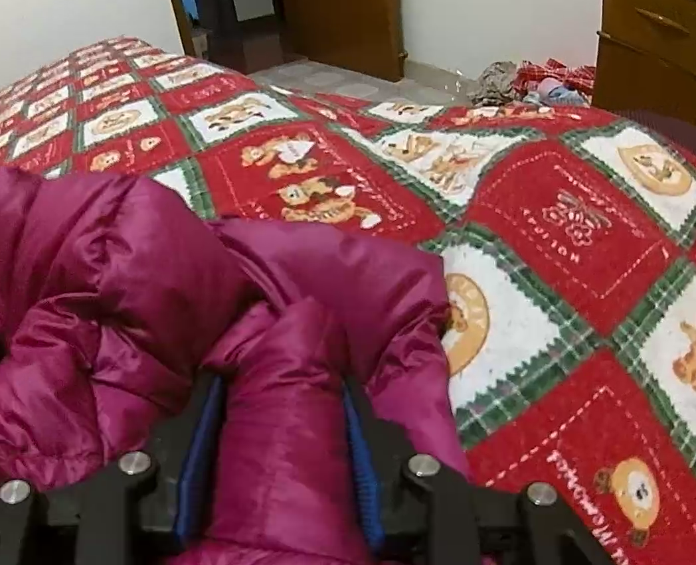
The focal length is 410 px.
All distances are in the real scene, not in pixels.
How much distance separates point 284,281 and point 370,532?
85mm

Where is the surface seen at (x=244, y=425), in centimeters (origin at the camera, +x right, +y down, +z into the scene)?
(-2.5, 3.5, 9.4)

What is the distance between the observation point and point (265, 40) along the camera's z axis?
9.693ft

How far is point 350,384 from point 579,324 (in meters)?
0.08

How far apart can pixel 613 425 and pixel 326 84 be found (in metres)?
2.18

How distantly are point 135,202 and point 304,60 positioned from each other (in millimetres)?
2663

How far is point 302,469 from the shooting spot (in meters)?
0.08

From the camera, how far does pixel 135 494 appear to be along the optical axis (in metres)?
0.06

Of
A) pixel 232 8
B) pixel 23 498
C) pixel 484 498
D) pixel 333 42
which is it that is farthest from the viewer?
pixel 232 8

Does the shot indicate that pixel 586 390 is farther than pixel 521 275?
No

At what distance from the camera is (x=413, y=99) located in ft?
5.71

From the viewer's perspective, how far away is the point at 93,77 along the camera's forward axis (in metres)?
0.49

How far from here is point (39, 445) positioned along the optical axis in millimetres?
90

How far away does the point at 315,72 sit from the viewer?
2.16 meters

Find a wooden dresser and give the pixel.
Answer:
[686, 34]

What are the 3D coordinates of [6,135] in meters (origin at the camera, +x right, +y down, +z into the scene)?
(-0.441, -0.204, 0.376)

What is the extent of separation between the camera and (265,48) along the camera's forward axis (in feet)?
8.98

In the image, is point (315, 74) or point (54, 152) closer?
point (54, 152)
